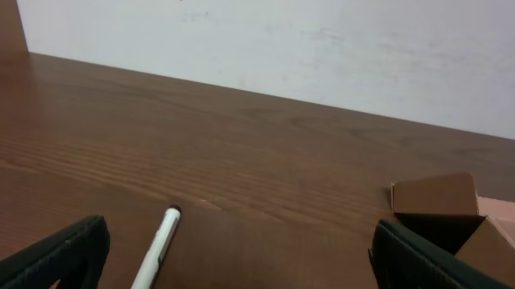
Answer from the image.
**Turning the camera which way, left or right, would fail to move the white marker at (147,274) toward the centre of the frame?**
right

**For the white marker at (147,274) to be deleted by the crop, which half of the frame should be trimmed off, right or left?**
left

